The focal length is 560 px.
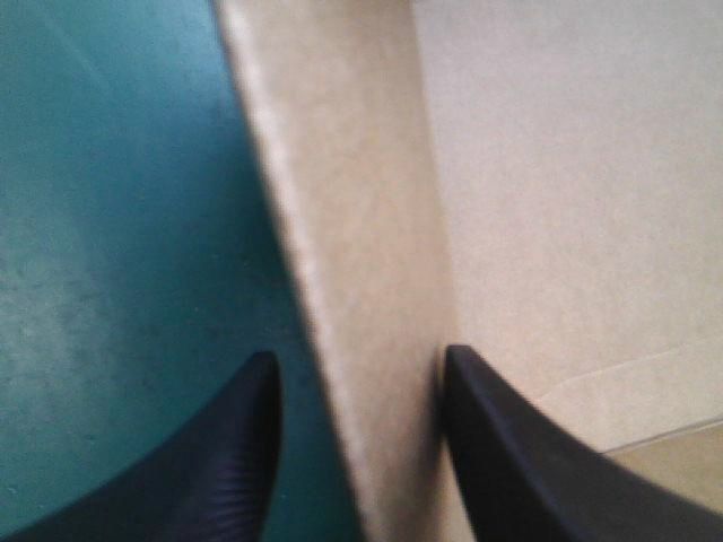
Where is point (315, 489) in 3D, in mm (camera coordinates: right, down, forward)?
(-15, 89, 204)

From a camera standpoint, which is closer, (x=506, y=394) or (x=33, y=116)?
(x=506, y=394)

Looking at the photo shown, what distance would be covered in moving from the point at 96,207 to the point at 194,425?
0.356ft

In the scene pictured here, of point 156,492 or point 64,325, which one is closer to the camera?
point 156,492

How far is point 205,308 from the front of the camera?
0.603ft

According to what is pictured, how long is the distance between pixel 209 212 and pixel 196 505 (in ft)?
0.400

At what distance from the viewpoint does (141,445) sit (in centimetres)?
19.0

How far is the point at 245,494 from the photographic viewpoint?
8.9 cm

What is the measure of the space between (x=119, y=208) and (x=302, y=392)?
0.086m

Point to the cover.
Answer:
(367,226)

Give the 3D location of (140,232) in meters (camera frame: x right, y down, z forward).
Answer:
(-0.068, -0.004, 0.175)

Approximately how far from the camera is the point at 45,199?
0.556 feet

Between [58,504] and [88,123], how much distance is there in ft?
0.419

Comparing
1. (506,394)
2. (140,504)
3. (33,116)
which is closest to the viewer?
(140,504)

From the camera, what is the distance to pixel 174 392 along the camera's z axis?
18.8 centimetres

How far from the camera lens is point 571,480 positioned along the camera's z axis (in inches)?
2.75

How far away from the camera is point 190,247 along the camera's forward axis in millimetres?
179

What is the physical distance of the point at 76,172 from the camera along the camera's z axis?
169mm
